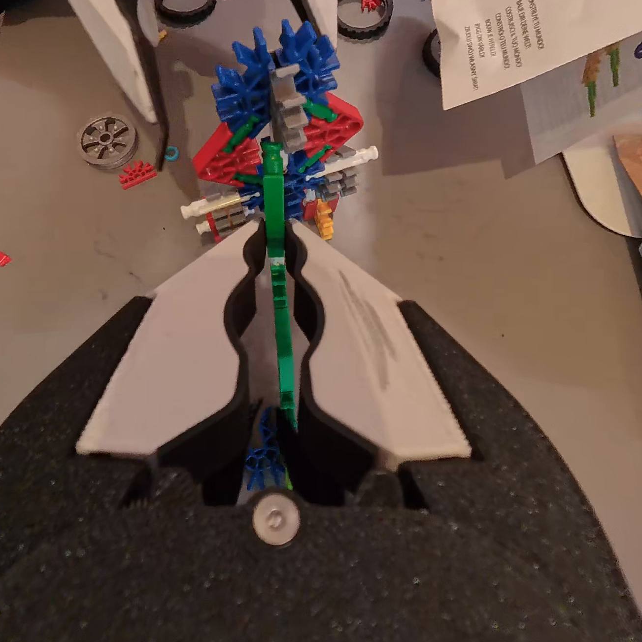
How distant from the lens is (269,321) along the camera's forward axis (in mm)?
219

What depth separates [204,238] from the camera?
0.224 metres

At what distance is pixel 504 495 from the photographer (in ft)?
0.215

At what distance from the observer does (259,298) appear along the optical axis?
0.221 meters

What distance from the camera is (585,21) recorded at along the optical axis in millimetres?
131

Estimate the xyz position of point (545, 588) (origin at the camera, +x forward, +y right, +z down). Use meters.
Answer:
(0.054, 0.025, 0.030)

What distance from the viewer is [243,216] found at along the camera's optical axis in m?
0.179

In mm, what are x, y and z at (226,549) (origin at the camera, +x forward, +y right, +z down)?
(52, -12, 27)

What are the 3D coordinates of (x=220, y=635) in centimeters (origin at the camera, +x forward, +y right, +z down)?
(4.6, -1.1, 3.2)

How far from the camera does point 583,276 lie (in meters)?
0.236

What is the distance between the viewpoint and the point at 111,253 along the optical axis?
0.218 m

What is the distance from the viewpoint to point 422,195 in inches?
9.39
